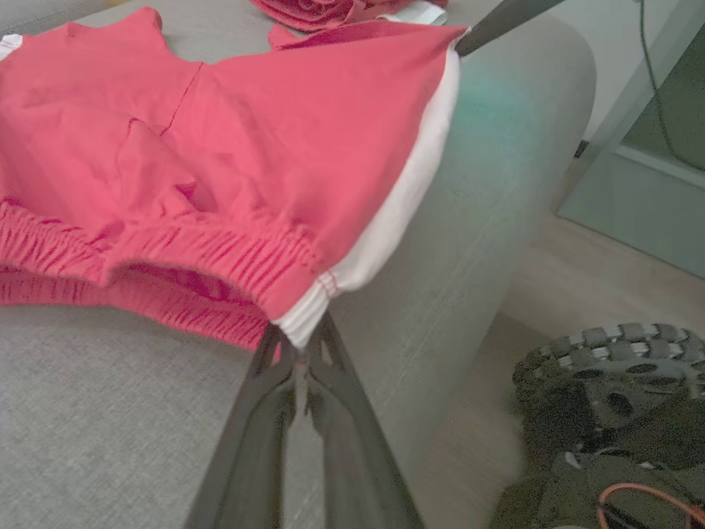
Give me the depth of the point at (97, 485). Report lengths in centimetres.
12.5

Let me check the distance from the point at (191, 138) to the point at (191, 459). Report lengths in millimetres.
169

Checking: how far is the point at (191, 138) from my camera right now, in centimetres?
21.0

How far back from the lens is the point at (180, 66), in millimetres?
268

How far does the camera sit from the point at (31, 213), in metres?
0.136

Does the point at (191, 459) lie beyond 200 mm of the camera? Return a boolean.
false

